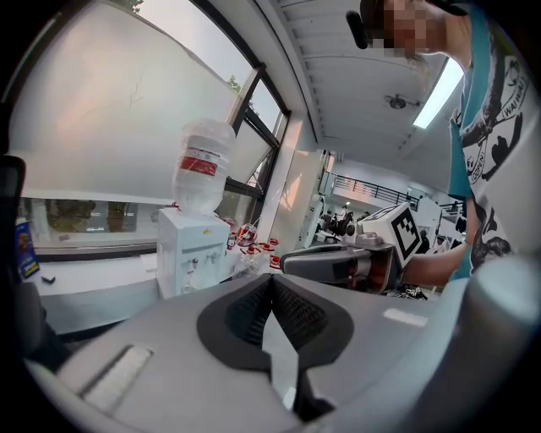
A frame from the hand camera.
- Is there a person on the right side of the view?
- Yes, a person in a patterned shirt is standing on the right.
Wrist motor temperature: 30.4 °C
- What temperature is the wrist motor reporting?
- The wrist motor is reporting 30.4 °C.
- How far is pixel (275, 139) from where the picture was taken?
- 1.74 m
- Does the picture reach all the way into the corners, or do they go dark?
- The corners go dark, as the wide, curved view fades to black there.
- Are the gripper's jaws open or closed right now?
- The gripper looks closed or nearly so, with its two dark fingers meeting at their tips.
